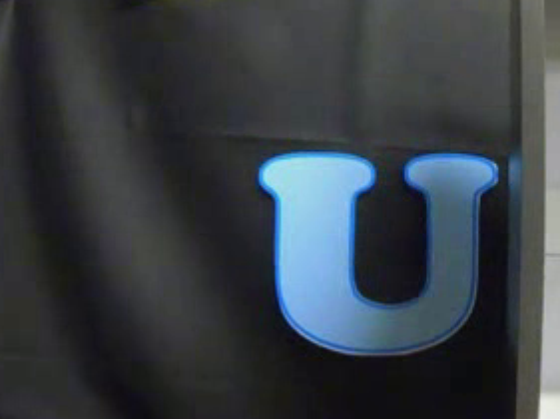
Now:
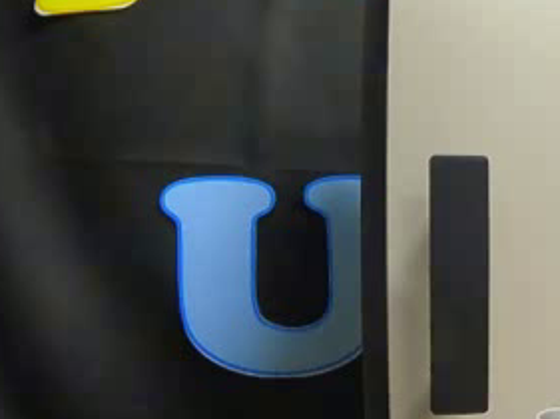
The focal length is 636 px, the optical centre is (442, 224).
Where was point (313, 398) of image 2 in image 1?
[417, 375]
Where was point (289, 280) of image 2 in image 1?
[388, 257]
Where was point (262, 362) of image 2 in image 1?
[357, 339]
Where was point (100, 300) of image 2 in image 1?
[193, 276]
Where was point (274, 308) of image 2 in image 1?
[371, 285]
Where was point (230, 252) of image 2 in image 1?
[328, 228]
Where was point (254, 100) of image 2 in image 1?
[352, 79]
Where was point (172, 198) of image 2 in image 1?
[271, 174]
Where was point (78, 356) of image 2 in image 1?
[167, 332]
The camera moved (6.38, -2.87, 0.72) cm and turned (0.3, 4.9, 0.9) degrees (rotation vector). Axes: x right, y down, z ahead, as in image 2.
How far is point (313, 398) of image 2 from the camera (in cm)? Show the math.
Match in image 1: (417, 375)
Lens distortion: too large to triangulate
Depth by eye ≈ 83.1 cm
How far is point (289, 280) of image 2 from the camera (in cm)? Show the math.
Match in image 1: (388, 257)
Lens distortion: too large to triangulate
Depth by eye ≈ 83.5 cm
